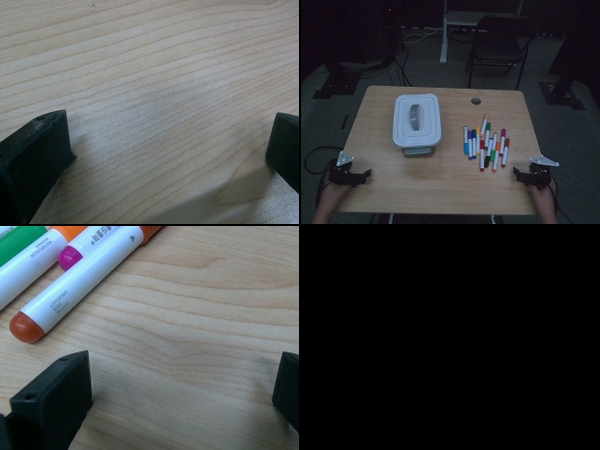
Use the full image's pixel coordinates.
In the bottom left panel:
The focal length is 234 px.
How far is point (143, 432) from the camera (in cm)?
9.6
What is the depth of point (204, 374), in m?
0.11
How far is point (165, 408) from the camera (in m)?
0.10
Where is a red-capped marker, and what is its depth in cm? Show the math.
Pixel: (77, 285)
Endpoints: (74, 266), (93, 287)
Span in pixels = sqrt((93 - 74)^2 + (287 - 266)^2) = 28 px
Actual span ≈ 1.4 cm
Distance from the camera = focal length * actual span / span in pixels = 234 * 1.4 / 28 = 11.7 cm
